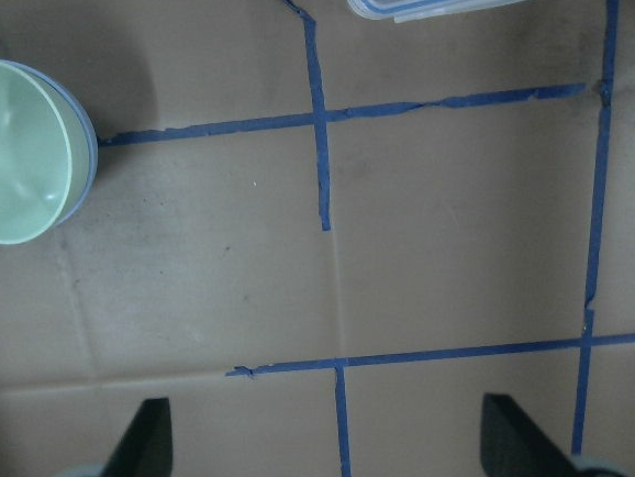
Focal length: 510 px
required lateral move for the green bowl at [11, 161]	left
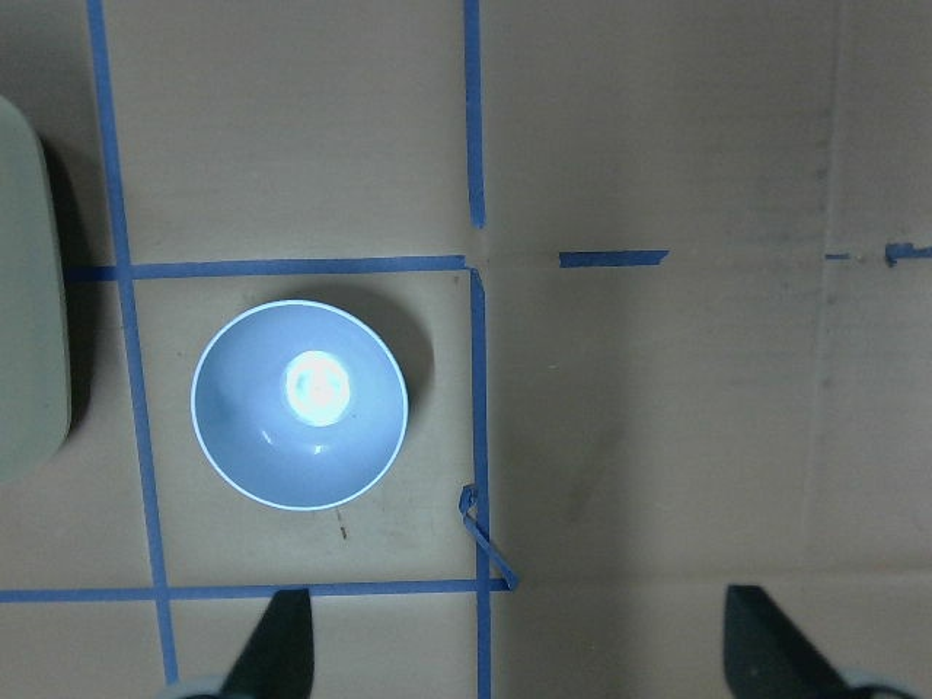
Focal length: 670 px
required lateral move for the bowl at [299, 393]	left
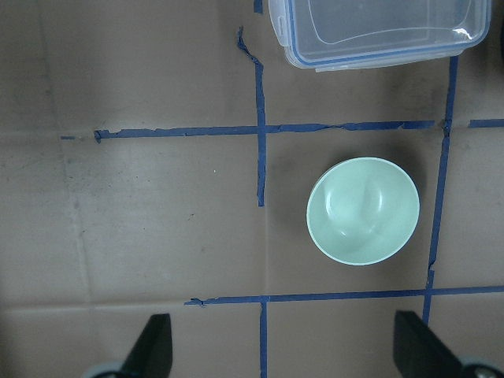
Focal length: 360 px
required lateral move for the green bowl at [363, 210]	right
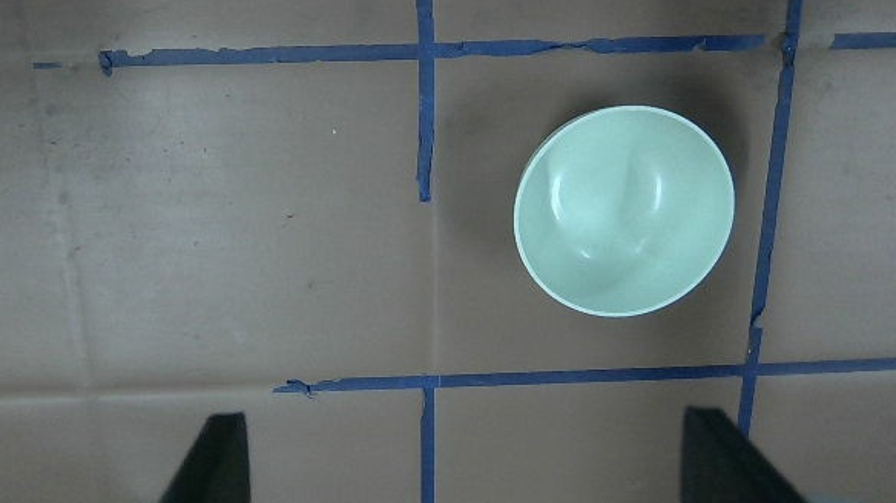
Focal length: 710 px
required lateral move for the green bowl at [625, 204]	right
